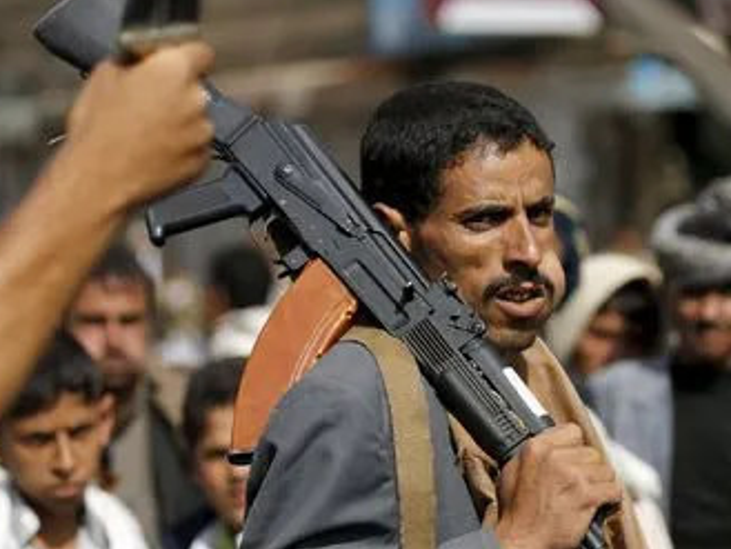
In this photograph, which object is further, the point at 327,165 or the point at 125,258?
the point at 125,258

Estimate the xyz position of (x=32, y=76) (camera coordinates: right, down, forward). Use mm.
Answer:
(-3308, -1966, 24528)

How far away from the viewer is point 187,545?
5.87m

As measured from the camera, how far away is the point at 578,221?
242 inches

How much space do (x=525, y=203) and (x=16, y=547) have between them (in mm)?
1650

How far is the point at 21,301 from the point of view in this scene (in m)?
1.95

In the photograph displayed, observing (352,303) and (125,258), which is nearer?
(352,303)

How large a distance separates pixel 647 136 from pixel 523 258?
14224 mm

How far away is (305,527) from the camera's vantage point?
9.42 feet

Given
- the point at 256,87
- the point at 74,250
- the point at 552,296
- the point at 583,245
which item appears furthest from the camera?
the point at 256,87

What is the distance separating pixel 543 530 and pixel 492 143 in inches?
26.5

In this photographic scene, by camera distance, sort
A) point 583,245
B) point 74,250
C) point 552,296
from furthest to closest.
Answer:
point 583,245
point 552,296
point 74,250

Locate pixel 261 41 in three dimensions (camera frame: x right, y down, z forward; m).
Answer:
(-0.93, -2.09, 22.00)

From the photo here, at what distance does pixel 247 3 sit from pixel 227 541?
56.6 feet

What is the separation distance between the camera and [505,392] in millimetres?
3043

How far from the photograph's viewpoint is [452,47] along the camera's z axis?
61.2 feet

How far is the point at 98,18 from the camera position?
282 cm

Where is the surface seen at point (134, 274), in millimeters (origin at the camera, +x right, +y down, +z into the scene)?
(-584, 0, 6255)

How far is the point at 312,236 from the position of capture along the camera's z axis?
3190mm

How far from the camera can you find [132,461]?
20.0ft

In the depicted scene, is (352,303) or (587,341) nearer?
(352,303)

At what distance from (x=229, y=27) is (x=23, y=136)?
2618mm

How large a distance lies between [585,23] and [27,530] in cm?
1156
